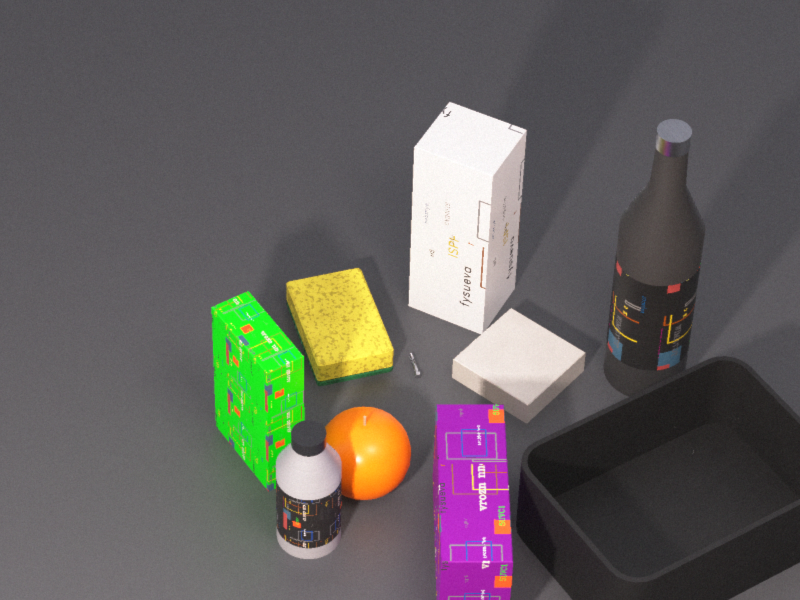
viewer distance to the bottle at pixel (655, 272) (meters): 2.44
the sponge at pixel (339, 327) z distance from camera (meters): 2.58
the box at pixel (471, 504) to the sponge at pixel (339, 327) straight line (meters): 0.30
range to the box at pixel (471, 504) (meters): 2.34
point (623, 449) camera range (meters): 2.49
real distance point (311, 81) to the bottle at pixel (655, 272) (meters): 0.56
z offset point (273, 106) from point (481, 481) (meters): 0.47
